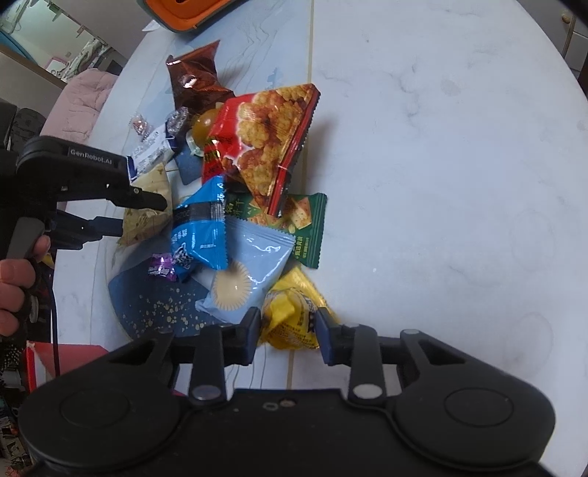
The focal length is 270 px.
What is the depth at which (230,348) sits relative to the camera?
0.095 meters

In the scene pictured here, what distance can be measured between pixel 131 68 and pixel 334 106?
1.731ft

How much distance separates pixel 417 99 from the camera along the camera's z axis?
7.39 inches

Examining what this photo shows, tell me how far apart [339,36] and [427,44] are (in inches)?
3.87

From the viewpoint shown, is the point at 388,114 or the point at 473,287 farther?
the point at 388,114

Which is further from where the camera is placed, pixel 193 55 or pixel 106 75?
pixel 106 75

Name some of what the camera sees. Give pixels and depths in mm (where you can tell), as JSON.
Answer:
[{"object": "green cracker packet", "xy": [305, 228], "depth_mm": 194}, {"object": "cream packet", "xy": [145, 219], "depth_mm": 224}, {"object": "orange container", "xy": [198, 11]}, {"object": "marble-patterned table", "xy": [441, 146], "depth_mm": 174}, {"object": "crumpled yellow packet", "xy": [289, 311], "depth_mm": 135}, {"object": "pale blue packet", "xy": [250, 272], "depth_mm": 190}]

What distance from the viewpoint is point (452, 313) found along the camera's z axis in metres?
0.152

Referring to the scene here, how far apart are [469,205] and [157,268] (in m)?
0.269

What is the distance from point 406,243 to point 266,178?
0.103 m

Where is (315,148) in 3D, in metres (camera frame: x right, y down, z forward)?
(0.022, -0.083, 0.214)

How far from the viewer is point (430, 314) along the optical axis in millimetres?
158

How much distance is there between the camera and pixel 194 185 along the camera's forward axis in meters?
0.258

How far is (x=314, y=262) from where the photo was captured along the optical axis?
193 mm

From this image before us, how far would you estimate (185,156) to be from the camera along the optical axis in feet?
0.898

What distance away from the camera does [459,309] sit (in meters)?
0.151

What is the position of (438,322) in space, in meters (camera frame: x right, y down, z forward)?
(0.097, 0.047, 0.155)

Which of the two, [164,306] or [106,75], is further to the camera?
[106,75]
